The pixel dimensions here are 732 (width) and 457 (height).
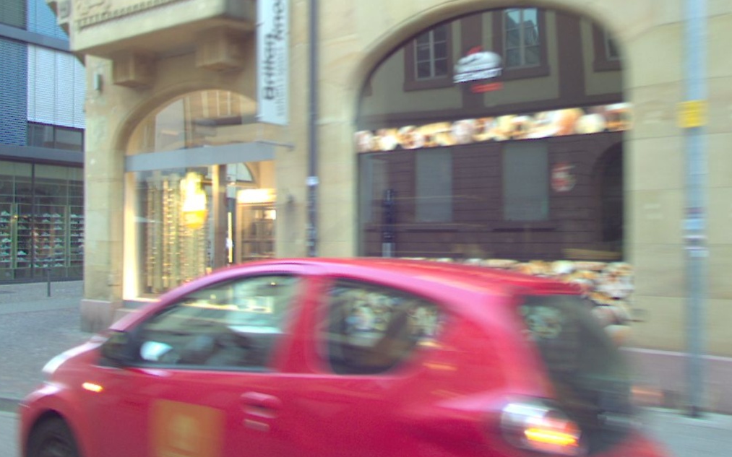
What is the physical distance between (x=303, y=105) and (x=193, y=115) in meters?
4.13

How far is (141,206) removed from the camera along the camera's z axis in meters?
10.8

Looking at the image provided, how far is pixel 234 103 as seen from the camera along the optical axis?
10921 mm

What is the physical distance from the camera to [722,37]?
590 centimetres

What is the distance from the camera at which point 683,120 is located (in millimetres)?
6084

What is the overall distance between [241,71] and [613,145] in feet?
22.2

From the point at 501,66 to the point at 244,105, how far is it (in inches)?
203

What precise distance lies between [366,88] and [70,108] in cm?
1811

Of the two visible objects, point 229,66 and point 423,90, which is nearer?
point 229,66

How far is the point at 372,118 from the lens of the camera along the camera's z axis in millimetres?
8500

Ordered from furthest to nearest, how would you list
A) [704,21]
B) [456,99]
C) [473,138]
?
[456,99] → [473,138] → [704,21]

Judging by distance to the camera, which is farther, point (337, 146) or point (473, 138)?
point (337, 146)

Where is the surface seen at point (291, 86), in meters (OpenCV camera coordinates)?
(-0.89, -1.63, 8.43)

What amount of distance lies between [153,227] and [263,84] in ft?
11.2

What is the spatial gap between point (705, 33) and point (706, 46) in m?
0.10

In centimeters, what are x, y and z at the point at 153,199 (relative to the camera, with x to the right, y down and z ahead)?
(-321, -42, 1066)

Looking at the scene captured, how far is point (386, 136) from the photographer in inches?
313

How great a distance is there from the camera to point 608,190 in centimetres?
1247

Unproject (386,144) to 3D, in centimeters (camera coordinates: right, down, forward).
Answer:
(21, -90, 792)

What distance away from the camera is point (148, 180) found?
34.8 feet

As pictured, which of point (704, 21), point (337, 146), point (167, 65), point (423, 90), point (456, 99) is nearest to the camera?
point (704, 21)

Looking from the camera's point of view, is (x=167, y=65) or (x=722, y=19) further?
(x=167, y=65)

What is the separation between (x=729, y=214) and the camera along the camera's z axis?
5.91 metres
